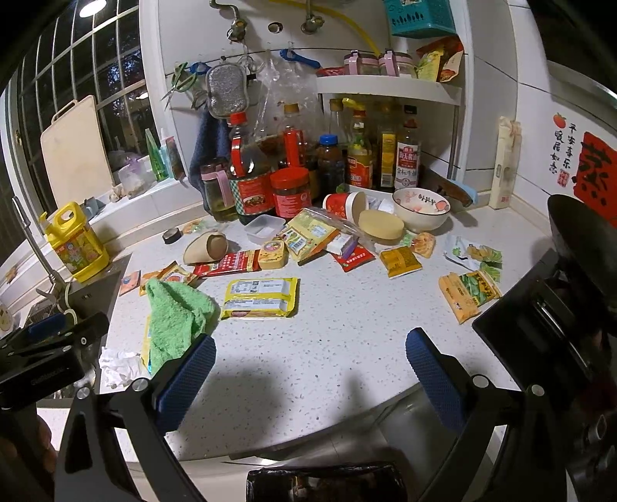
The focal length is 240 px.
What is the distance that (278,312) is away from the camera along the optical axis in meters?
0.332

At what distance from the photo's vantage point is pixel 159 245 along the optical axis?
0.528m

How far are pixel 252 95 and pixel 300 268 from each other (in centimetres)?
42.4

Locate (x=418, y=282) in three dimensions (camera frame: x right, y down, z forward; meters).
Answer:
(0.178, 0.024, 0.362)

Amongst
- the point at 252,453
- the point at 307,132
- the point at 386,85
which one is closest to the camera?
the point at 252,453

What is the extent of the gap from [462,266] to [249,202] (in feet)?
1.478

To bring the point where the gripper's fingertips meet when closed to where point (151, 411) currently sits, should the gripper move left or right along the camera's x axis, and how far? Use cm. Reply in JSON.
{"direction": "left", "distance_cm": 5.5}

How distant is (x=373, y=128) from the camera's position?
47.9 centimetres

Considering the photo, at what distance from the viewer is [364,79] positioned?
352 mm

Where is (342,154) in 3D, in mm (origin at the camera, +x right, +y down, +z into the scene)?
(72, -259, 497)

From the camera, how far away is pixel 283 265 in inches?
16.44

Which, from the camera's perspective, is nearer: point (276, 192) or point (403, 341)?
point (403, 341)

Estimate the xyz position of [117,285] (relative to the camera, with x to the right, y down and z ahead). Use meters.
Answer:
(-0.466, 0.043, 0.428)

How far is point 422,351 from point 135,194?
2.380 feet

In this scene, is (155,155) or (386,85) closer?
(386,85)

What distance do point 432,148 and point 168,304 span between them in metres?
0.687

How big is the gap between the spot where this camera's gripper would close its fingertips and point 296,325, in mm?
203

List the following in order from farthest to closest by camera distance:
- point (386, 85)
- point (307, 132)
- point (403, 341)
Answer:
point (307, 132), point (386, 85), point (403, 341)

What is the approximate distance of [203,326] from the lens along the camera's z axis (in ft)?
1.017

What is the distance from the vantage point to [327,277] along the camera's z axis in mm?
391

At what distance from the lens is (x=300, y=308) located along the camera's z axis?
348mm

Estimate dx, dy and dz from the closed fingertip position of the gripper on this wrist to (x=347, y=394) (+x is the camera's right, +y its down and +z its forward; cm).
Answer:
(4.2, 11.1, 11.7)

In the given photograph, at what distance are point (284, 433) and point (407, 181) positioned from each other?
574 mm

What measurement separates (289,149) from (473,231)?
461mm

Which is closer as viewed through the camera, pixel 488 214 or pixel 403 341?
pixel 403 341

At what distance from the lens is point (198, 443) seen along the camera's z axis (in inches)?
7.94

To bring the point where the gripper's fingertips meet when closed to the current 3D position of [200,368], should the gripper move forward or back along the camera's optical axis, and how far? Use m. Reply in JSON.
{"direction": "back", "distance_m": 0.039}
